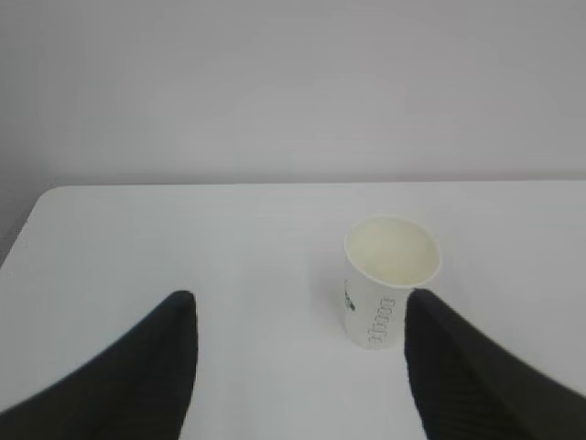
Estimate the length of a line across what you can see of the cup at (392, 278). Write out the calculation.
Actual size: about 12.7 cm
Edge pixels: (392, 216), (392, 344)
Apparent size = 344 - 216 = 128 px
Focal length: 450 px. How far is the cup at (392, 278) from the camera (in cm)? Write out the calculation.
Depth = focal length * actual size / apparent size = 450 * 12.7 / 128 = 44.6 cm
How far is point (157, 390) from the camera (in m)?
0.086
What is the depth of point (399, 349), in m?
0.458
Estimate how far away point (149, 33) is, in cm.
51.7
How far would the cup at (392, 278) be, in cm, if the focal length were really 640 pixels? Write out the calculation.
Depth = focal length * actual size / apparent size = 640 * 12.7 / 128 = 63.5 cm
